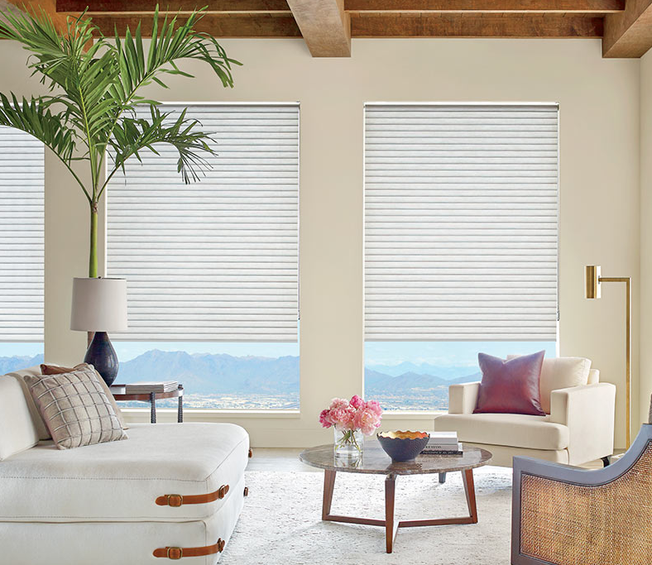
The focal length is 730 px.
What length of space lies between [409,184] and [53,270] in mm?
2880

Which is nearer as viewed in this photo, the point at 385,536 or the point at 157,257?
the point at 385,536

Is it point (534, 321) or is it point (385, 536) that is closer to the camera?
point (385, 536)

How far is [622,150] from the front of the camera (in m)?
5.58

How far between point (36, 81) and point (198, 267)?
1.92 m

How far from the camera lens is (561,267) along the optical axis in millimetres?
5589

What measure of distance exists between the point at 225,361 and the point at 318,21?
8.02 meters

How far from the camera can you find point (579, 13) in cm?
551

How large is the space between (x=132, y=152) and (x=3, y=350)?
28.3 feet

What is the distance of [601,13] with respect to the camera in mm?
5501

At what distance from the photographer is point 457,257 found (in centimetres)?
574

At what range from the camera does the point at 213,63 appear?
4.46m

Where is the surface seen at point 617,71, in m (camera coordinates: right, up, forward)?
(2.22, 1.61, 5.58)

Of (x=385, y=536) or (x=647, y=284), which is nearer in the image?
(x=385, y=536)

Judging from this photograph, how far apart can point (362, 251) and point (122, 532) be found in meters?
3.28

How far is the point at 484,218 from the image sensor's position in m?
5.73

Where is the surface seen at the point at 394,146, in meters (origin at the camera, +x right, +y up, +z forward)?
(0.54, 1.08, 5.79)

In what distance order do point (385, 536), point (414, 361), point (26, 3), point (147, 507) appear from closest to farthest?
point (147, 507) → point (385, 536) → point (26, 3) → point (414, 361)

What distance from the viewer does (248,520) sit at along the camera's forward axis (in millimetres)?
3678

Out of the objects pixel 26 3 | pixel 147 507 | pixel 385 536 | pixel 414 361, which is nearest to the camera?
pixel 147 507

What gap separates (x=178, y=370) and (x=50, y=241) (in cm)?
673

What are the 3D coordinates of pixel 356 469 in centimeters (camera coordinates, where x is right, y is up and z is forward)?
(13, -83, 323)

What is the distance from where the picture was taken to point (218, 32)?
5.65 m
